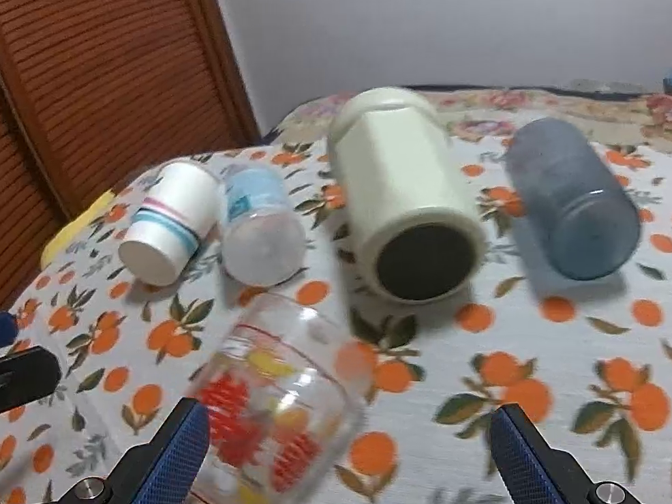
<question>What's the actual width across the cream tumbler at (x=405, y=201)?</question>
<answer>Maybe 7 centimetres.</answer>
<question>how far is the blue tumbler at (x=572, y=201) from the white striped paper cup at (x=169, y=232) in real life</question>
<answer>Around 26 centimetres.</answer>
